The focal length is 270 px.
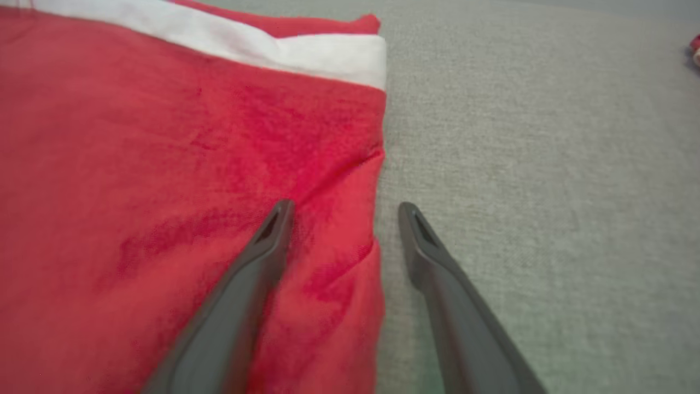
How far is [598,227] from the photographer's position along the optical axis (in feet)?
0.321

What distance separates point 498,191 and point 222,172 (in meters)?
0.115

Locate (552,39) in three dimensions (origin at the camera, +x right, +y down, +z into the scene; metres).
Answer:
(0.136, -0.118, 0.172)

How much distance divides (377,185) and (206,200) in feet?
0.228

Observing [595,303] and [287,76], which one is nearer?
[595,303]

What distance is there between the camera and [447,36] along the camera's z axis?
0.570ft

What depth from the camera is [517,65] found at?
15.4 cm

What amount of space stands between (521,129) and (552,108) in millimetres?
26

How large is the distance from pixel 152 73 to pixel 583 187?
0.679 feet

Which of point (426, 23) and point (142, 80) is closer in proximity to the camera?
point (142, 80)

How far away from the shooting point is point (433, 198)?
0.106 metres

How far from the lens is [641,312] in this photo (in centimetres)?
8.3

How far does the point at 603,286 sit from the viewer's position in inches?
3.45

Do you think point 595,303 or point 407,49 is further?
point 407,49

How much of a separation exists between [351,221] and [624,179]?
0.384ft

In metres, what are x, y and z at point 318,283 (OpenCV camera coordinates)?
(-0.010, 0.022, 0.089)

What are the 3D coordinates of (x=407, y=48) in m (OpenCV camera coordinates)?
(0.037, -0.104, 0.165)

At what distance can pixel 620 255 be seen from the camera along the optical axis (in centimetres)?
9.2

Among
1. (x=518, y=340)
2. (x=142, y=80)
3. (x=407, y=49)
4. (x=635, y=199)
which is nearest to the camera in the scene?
(x=518, y=340)

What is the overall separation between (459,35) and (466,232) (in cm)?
15.0

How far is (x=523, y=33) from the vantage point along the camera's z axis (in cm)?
17.7

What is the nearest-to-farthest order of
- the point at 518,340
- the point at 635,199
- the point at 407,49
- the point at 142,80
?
1. the point at 518,340
2. the point at 635,199
3. the point at 142,80
4. the point at 407,49

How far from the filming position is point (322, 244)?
0.097 m
